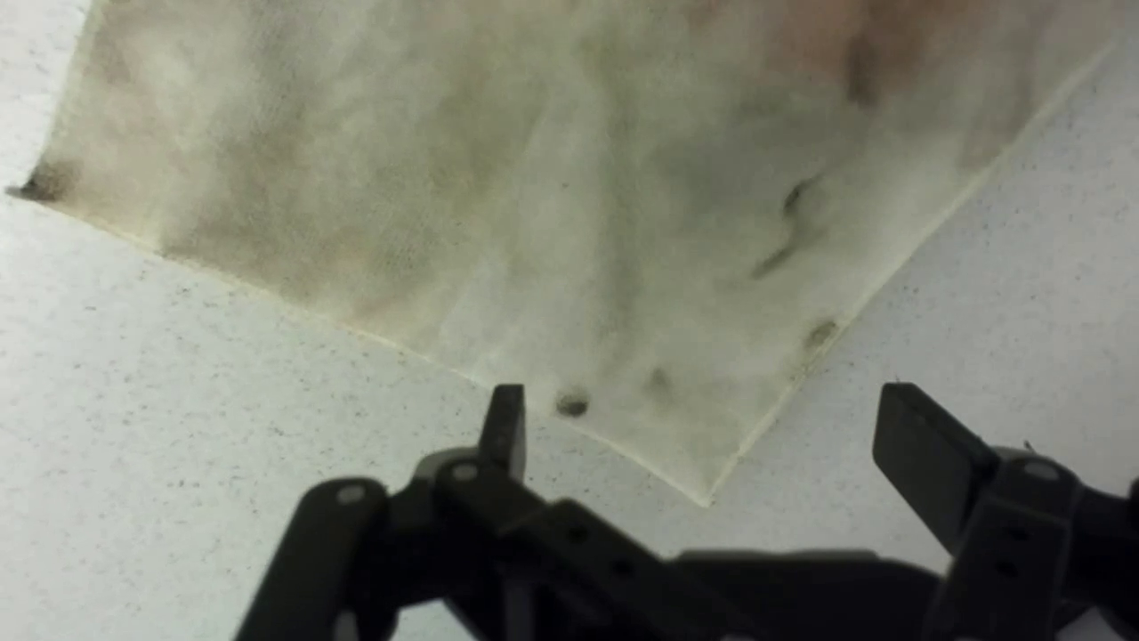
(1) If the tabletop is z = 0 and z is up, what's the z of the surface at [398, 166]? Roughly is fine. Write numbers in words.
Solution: zero inches
